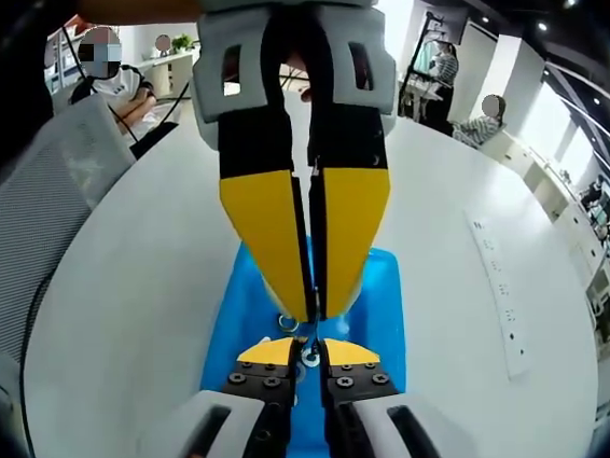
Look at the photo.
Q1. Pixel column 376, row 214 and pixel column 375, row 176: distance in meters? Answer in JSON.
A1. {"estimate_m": 0.012}

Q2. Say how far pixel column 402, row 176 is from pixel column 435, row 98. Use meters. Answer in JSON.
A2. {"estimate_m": 1.954}

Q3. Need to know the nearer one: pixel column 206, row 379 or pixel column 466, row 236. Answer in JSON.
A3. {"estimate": "pixel column 206, row 379"}

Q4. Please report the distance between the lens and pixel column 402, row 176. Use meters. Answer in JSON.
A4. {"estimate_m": 0.368}

